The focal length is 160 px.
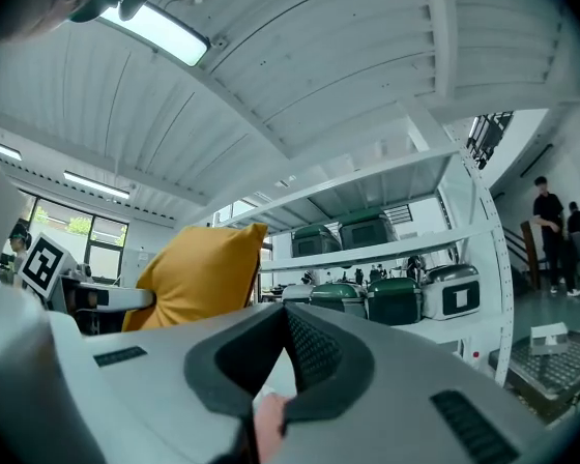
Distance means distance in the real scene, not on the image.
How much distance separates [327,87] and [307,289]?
171.5 centimetres

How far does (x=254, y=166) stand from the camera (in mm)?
2106

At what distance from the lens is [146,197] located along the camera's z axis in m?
2.564

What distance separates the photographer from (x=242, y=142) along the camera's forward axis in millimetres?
1669

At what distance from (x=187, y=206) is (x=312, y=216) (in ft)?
10.298

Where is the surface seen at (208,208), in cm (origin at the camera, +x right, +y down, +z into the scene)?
(-158.4, -45.0, 282.7)

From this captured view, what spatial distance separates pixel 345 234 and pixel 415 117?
1306 millimetres

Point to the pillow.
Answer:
(199, 271)

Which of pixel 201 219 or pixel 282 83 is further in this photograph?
pixel 201 219

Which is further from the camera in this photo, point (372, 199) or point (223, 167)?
point (223, 167)

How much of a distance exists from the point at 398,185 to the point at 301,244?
2.483 feet

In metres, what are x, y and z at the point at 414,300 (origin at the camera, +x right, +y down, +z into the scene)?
(0.633, 0.353, 0.639)

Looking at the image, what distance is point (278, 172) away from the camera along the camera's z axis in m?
1.915

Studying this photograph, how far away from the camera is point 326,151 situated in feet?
5.160

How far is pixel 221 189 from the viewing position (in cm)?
259.2

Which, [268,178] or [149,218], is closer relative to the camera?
[268,178]

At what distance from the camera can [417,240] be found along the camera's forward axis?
1.868ft

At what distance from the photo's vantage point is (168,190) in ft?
7.302
